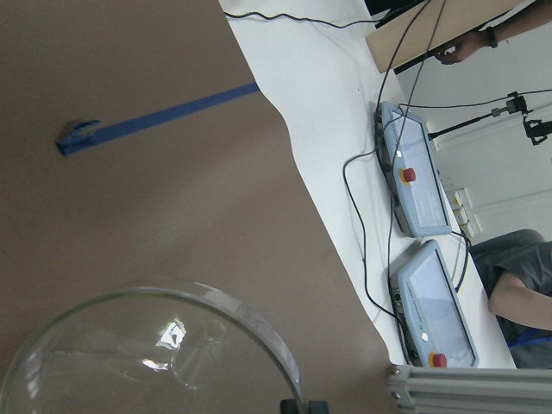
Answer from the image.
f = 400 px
### Depth of the spot at pixel (527, 234) from the viewer? No need to be exact. Say it as you would aloud.
One thousand three hundred six millimetres

### Tell me the distance from the viewpoint to the spot at pixel (417, 371). No need to be exact. Say it as you would aloud.
Four hundred forty-nine millimetres

### Say the depth of the spot at pixel (103, 305). No need to be exact. Say it as you would aloud.
Two hundred fourteen millimetres

### Is the spot at pixel (306, 109) located more distant from the camera compared to the spot at pixel (249, 104)? Answer yes or no.
Yes

### Report the depth value at the spot at pixel (403, 109). No need to be exact. Say it as you would aloud.
Eight hundred eighty-six millimetres

### Tell me how far into the scene the spot at pixel (335, 212) sits, measured from the camera. No need to be exact. Say it as you would aloud.
Six hundred sixty-two millimetres

